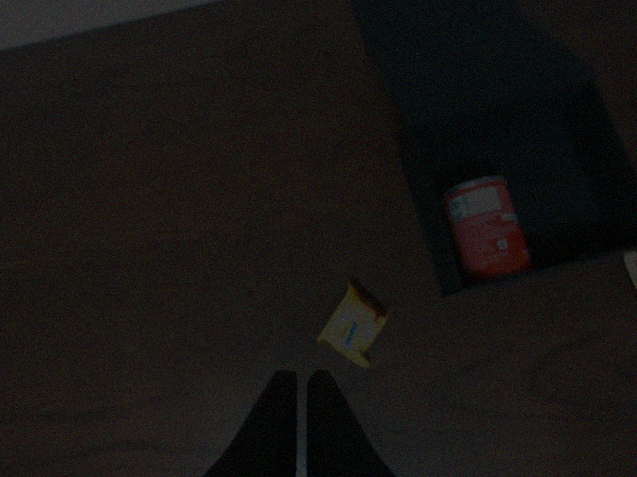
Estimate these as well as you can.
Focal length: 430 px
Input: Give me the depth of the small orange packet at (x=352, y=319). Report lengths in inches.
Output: 18.6 inches
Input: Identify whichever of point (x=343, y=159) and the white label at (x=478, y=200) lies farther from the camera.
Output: Point (x=343, y=159)
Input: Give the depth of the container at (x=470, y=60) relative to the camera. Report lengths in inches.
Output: 19.4 inches
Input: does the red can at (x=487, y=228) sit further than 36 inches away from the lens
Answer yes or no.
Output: No
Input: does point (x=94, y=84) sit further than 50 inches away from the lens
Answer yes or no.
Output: No
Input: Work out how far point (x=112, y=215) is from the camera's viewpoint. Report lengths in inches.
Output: 22.1 inches
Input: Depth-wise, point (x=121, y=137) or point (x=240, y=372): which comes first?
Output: Point (x=240, y=372)
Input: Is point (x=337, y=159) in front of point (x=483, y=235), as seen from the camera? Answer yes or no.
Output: No
